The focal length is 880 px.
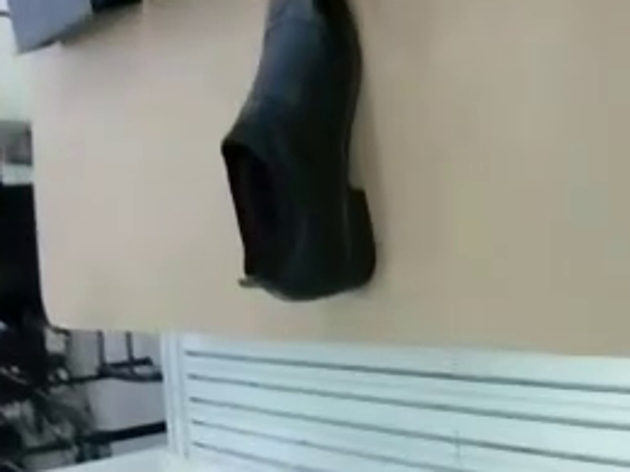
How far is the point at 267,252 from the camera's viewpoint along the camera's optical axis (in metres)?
0.64

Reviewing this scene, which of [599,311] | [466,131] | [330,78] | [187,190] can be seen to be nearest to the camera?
[599,311]

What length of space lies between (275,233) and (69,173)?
0.52 m

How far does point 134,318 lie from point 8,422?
316.1 cm

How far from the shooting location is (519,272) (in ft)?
1.83

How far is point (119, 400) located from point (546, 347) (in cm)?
282.1

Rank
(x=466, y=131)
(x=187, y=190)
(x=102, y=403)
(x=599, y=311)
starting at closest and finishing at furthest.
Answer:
(x=599, y=311) → (x=466, y=131) → (x=187, y=190) → (x=102, y=403)

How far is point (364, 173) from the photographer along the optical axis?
0.67 metres

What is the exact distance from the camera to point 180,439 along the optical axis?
3.832 feet

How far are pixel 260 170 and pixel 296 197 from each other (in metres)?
0.05

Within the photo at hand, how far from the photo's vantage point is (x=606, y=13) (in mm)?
500

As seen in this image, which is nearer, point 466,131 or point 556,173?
point 556,173

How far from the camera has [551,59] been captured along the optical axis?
1.746 feet

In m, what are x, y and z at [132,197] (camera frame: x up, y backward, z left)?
(0.044, -0.942, 0.199)

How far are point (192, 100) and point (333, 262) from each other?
29.5cm

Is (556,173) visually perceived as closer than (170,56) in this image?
Yes

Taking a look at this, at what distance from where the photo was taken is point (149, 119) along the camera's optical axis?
910mm

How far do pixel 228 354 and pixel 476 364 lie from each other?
1.277ft

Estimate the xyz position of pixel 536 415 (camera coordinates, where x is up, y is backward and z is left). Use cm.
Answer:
(-15.2, -71.7, -18.7)

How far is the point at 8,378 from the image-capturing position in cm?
318.1

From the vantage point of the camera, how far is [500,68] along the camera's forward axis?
0.56 metres

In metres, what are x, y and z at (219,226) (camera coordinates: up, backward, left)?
(0.010, -0.816, 0.089)

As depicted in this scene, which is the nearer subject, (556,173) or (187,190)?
(556,173)
